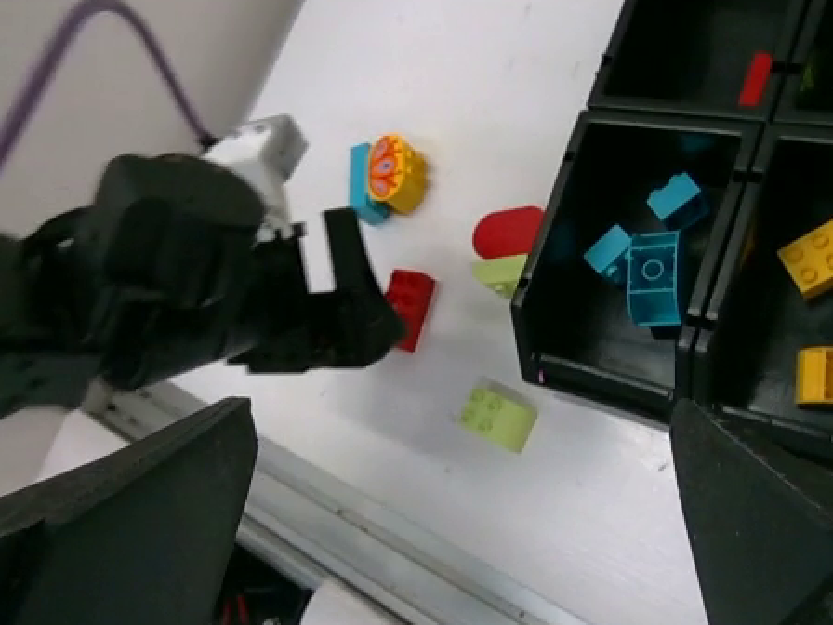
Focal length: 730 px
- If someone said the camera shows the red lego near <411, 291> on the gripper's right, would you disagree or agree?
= disagree
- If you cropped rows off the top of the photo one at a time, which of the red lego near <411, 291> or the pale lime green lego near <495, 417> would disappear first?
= the red lego
